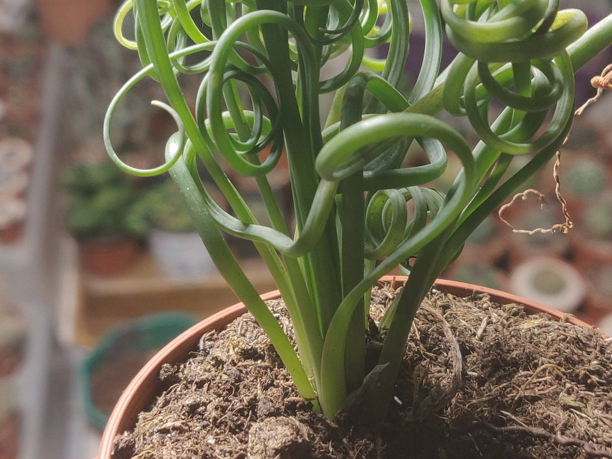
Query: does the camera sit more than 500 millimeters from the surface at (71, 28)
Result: Yes
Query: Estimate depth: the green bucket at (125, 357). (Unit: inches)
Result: 41.8 inches
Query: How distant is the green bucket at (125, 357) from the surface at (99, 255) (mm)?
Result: 133 millimeters
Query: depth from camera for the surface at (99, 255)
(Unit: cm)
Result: 114.8 centimeters
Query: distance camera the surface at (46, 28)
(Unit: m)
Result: 1.120 meters
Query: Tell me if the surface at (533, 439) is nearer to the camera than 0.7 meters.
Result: Yes
